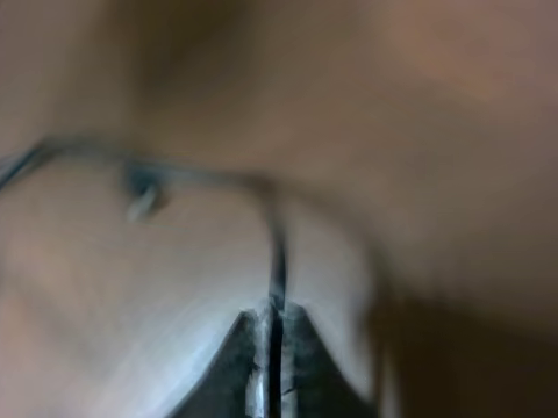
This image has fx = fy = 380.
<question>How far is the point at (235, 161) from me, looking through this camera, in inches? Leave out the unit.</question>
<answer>7</answer>
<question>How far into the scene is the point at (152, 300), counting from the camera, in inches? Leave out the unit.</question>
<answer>6</answer>
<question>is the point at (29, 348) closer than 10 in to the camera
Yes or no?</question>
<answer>yes</answer>
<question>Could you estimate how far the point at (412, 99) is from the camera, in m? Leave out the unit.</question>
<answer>0.15</answer>
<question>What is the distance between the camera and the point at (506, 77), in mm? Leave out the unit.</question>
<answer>136</answer>
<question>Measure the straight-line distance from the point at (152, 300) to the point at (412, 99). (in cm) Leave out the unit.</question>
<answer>13</answer>
